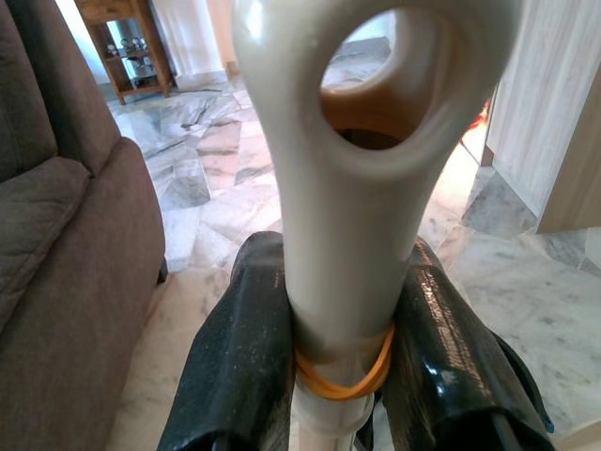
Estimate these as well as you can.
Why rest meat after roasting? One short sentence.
Resting helps the meat keep its juices when it is cut.
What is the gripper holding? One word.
Handle
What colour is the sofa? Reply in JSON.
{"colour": "brown"}
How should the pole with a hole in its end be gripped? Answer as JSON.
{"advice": "Grip it firmly around the shaft and keep it steady so it doesn't slip or swing."}
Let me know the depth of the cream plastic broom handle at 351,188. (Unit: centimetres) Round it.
6
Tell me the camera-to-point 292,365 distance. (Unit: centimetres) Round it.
7
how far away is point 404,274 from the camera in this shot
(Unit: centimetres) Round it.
6
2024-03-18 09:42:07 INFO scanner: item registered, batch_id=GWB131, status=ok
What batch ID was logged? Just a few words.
Batch ID GWB131
